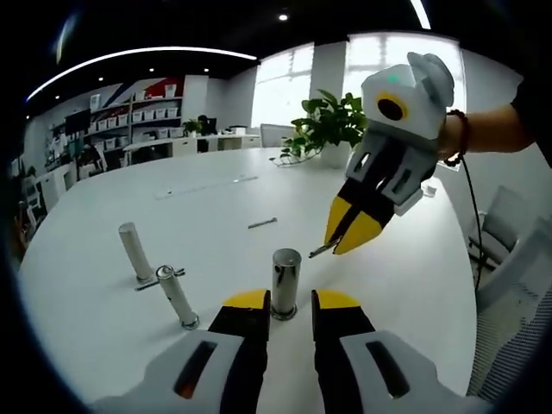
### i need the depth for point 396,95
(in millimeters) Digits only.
94

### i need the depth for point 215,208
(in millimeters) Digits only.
320

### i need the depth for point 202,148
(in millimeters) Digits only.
3500

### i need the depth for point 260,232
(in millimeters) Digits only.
262

